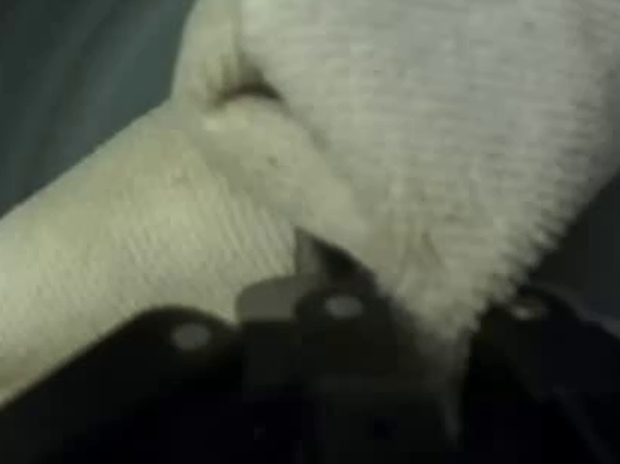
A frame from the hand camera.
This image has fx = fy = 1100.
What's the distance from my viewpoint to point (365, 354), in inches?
4.8 in.
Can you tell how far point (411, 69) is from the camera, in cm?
13.8 cm.
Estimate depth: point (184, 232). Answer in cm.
16.6 cm.
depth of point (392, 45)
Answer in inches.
5.4 in.
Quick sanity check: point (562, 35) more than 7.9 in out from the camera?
No.
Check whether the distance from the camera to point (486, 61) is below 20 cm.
Yes.
